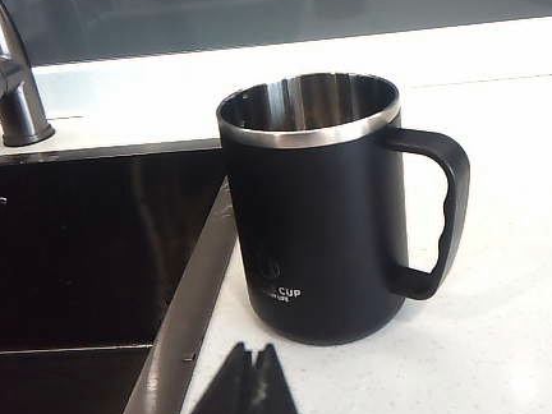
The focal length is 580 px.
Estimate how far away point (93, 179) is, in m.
0.508
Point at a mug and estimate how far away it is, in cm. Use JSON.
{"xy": [325, 216], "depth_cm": 24.2}
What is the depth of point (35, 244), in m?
0.530
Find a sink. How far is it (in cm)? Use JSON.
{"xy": [37, 260], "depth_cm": 53.5}
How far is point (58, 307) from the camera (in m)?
0.553
